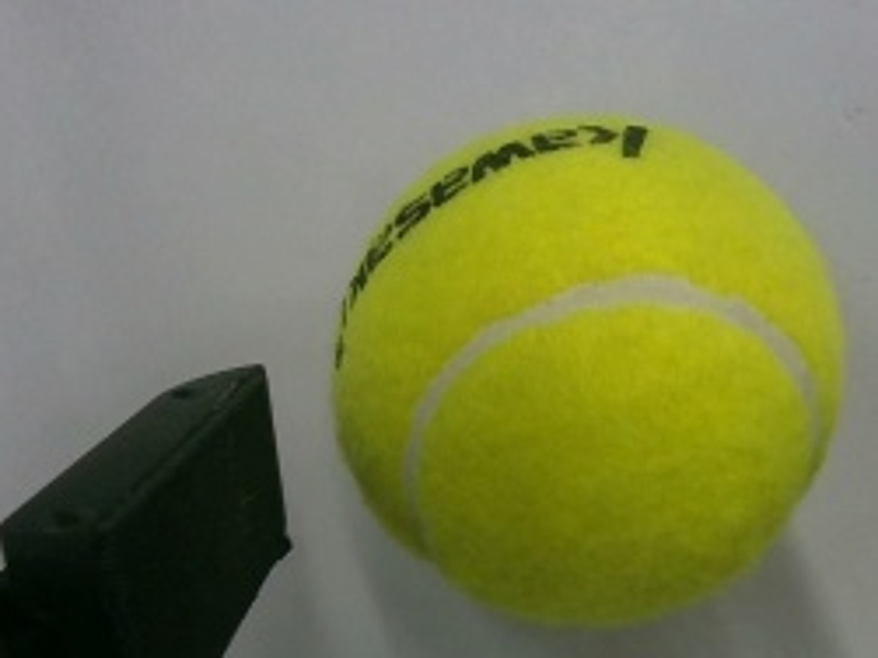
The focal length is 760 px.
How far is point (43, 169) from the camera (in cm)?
14.8
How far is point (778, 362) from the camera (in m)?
0.078
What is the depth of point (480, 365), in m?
0.076
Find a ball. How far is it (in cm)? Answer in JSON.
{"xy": [589, 369], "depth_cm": 7.3}
